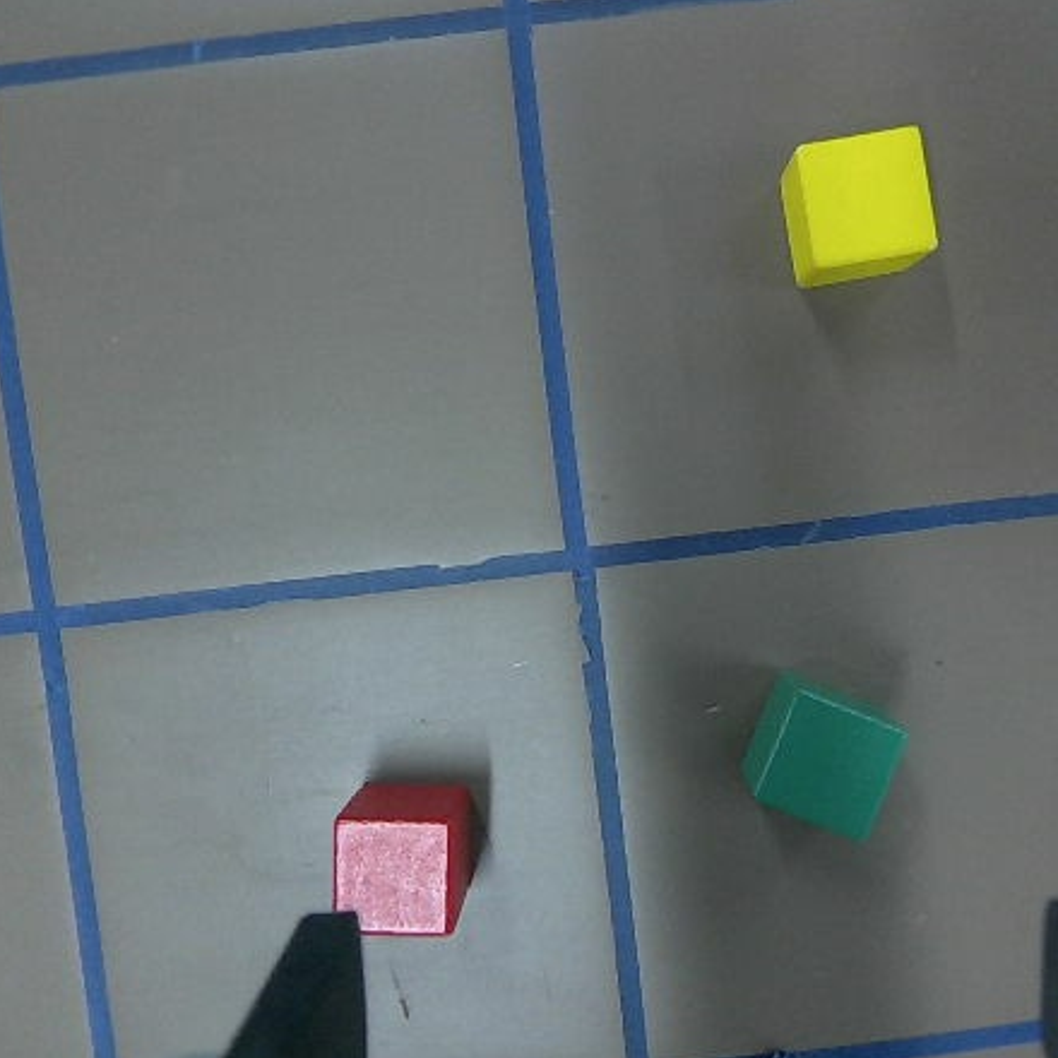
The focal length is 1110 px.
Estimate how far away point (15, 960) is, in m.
0.502
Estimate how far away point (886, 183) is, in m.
0.436
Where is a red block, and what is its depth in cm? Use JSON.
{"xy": [405, 845], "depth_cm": 44.8}
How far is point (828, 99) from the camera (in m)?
0.483
